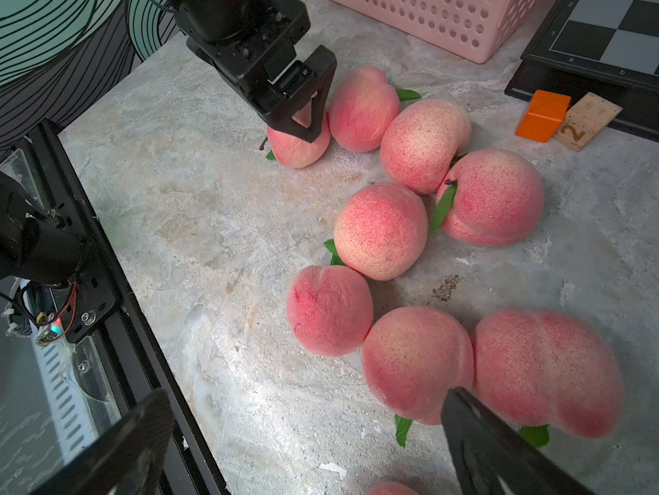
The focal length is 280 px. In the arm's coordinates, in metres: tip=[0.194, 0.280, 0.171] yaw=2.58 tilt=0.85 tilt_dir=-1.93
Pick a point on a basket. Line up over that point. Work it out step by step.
Basket: at (466, 26)
Spot straight below the gripper: (345, 375)
Error right in the image ~ 0.149 m
Error up in the image ~ 0.335 m
Image right, in the arm's axes = (cos(yaw), sin(yaw)) = (cos(2.58), sin(2.58)) = (-0.846, 0.533)
Image up, in the arm's axes = (-sin(yaw), cos(yaw)) = (-0.533, -0.846)
Move = error right * image right + error up * image up = 0.149 * (-0.846, 0.533) + 0.335 * (-0.533, -0.846) = (-0.305, -0.204) m
Target = tip + move = (0.194, 0.280) + (-0.305, -0.204) = (-0.111, 0.076) m
Length of the move = sqrt((-0.305)**2 + (-0.204)**2) = 0.367 m
Lined up before moving (within 0.02 m)? 0.367 >= 0.02, so no
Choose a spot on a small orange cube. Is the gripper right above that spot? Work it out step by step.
Small orange cube: at (543, 117)
Spot straight below the gripper: (345, 375)
Error right in the image ~ 0.194 m
Error up in the image ~ 0.212 m
Image right, in the arm's axes = (cos(yaw), sin(yaw)) = (cos(2.58), sin(2.58)) = (-0.846, 0.533)
Image up, in the arm's axes = (-sin(yaw), cos(yaw)) = (-0.533, -0.846)
Move = error right * image right + error up * image up = 0.194 * (-0.846, 0.533) + 0.212 * (-0.533, -0.846) = (-0.277, -0.076) m
Target = tip + move = (0.194, 0.280) + (-0.277, -0.076) = (-0.083, 0.204) m
Length of the move = sqrt((-0.277)**2 + (-0.076)**2) = 0.287 m
Lined up (within 0.02 m)? 0.287 >= 0.02, so no
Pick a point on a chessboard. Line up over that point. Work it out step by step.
Chessboard: at (623, 42)
Spot straight below the gripper: (345, 375)
Error right in the image ~ 0.267 m
Error up in the image ~ 0.269 m
Image right, in the arm's axes = (cos(yaw), sin(yaw)) = (cos(2.58), sin(2.58)) = (-0.846, 0.533)
Image up, in the arm's axes = (-sin(yaw), cos(yaw)) = (-0.533, -0.846)
Move = error right * image right + error up * image up = 0.267 * (-0.846, 0.533) + 0.269 * (-0.533, -0.846) = (-0.369, -0.085) m
Target = tip + move = (0.194, 0.280) + (-0.369, -0.085) = (-0.175, 0.195) m
Length of the move = sqrt((-0.369)**2 + (-0.085)**2) = 0.379 m
Lined up before moving (within 0.02 m)? 0.379 >= 0.02, so no
